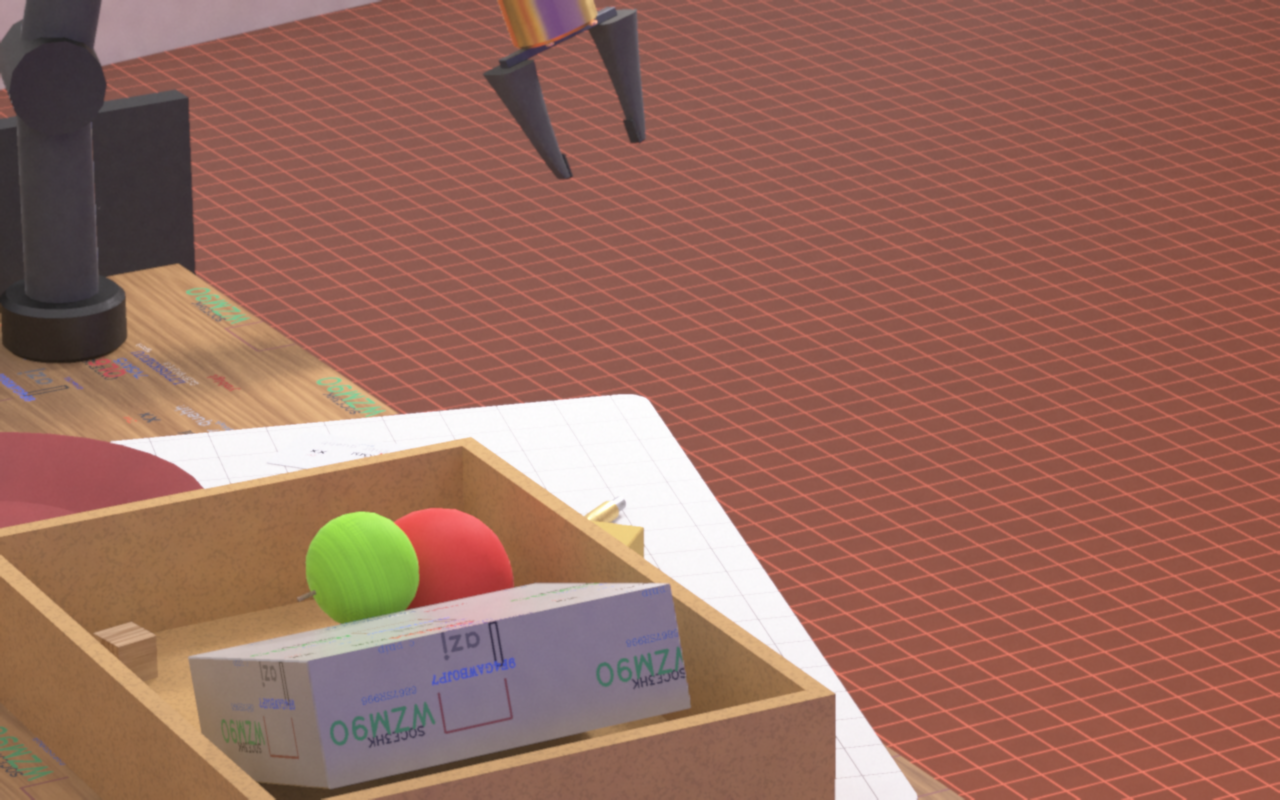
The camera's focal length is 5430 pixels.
Estimate the camera's range to the spot at (x=103, y=567). Report lengths in m. Answer in JSON.
=> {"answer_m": 2.9}
How far from the plug near (x=607, y=510) is the spot at (x=633, y=189) (m)? Answer in JSON.
=> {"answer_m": 2.6}
At what distance from the camera does the block near (x=132, y=648) appear (m)? Answer in JSON.
=> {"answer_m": 2.8}
At what distance from the camera does the box near (x=442, y=682) appear (m)? Answer in JSON.
=> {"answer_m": 2.6}
